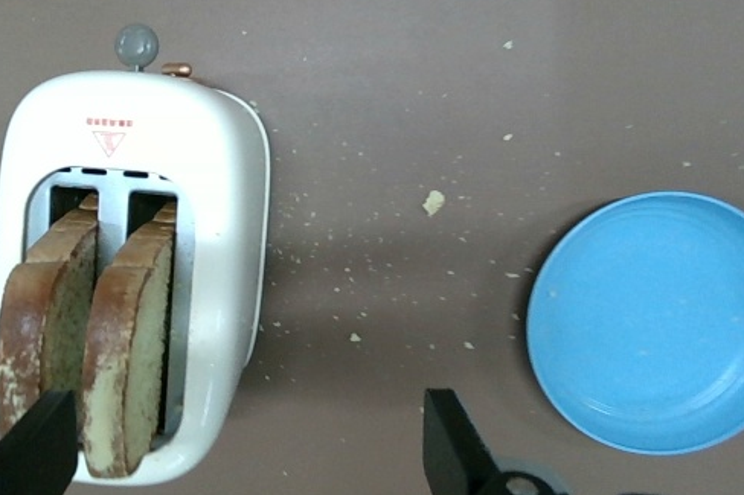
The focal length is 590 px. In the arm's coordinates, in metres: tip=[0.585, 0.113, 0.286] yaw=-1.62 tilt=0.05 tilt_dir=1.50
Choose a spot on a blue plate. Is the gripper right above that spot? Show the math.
Blue plate: at (651, 305)
Where the gripper would land: (296, 225)
Error right in the image ≈ 0.273 m
Error up in the image ≈ -0.066 m
Image right, in the arm's axes = (cos(yaw), sin(yaw)) = (cos(-1.62), sin(-1.62)) = (-0.049, -0.999)
Image up, in the arm's axes = (-sin(yaw), cos(yaw)) = (0.999, -0.049)
Move = error right * image right + error up * image up = 0.273 * (-0.049, -0.999) + (-0.066) * (0.999, -0.049) = (-0.079, -0.269) m
New position = tip + move = (0.585, 0.113) + (-0.079, -0.269) = (0.506, -0.156) m
Length of the move = sqrt((-0.079)^2 + (-0.269)^2) = 0.280 m
Lined up (within 0.02 m)? 0.280 >= 0.02, so no
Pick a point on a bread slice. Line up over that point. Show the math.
Bread slice: at (122, 378)
Where the gripper would land: (296, 225)
Error right in the image ≈ -0.061 m
Error up in the image ≈ -0.024 m
Image right, in the arm's axes = (cos(yaw), sin(yaw)) = (cos(-1.62), sin(-1.62)) = (-0.049, -0.999)
Image up, in the arm's axes = (-sin(yaw), cos(yaw)) = (0.999, -0.049)
Move = error right * image right + error up * image up = -0.061 * (-0.049, -0.999) + (-0.024) * (0.999, -0.049) = (-0.021, 0.062) m
New position = tip + move = (0.585, 0.113) + (-0.021, 0.062) = (0.564, 0.175) m
Length of the move = sqrt((-0.021)^2 + 0.062^2) = 0.065 m
Lined up before moving (within 0.02 m)? 0.065 >= 0.02, so no
